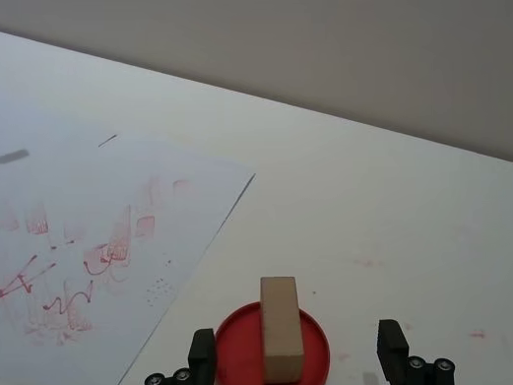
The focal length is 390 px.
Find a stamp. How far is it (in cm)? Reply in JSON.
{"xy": [281, 328], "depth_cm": 20.0}
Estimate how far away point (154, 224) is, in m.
0.272
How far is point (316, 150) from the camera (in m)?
0.328
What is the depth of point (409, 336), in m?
0.245
